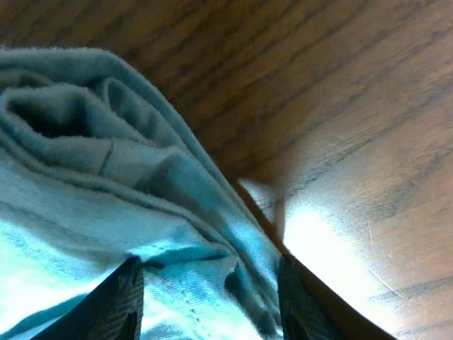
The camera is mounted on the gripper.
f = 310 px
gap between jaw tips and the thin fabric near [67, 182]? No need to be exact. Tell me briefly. roughly 0.05m
